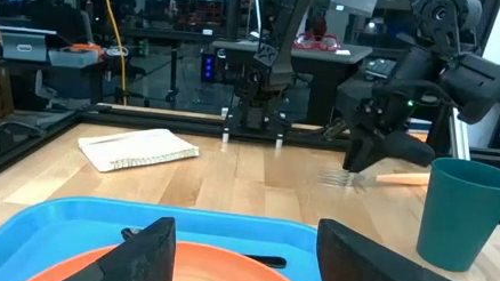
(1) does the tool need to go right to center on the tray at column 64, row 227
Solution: no
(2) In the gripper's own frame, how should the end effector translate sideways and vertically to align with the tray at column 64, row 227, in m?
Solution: left: 0.178 meters, then down: 0.150 meters
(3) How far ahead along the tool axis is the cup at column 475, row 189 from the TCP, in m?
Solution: about 0.244 meters
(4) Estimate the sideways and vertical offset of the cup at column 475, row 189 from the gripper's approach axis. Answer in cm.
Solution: right: 25.5 centimeters, then down: 8.9 centimeters
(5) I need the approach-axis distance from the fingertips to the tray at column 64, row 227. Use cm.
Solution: about 27.4 centimeters
